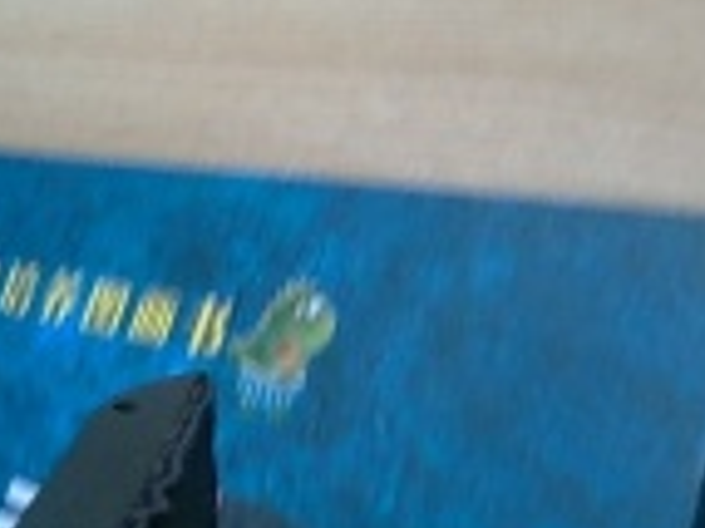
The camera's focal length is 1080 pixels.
the spot at pixel [589, 372] depth from viewpoint: 0.112 m
the spot at pixel [505, 160] / the spot at pixel [589, 372] distance: 0.036 m
the spot at pixel [140, 46] depth (from camera): 0.183 m
nearer the camera, the spot at pixel [303, 96] or the spot at pixel [505, 160]: the spot at pixel [505, 160]
estimated depth of the spot at pixel [125, 66]: 0.183 m
foreground pick, the spot at pixel [61, 96] vs the spot at pixel [342, 41]: the spot at pixel [342, 41]
